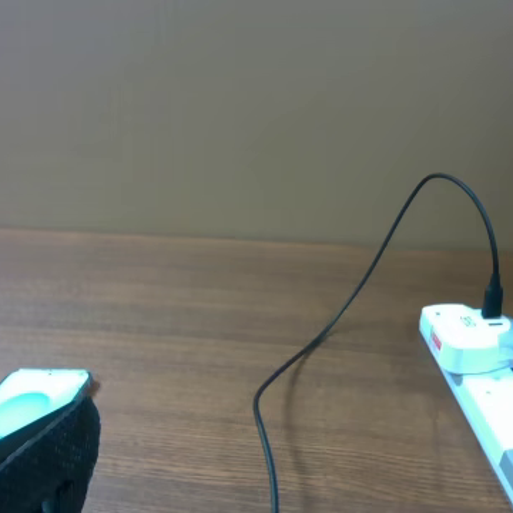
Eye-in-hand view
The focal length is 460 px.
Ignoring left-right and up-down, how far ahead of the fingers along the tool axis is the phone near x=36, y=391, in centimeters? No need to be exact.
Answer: 21 cm
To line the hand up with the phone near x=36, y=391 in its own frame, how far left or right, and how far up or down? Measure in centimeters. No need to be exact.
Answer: Left 22 cm; down 17 cm
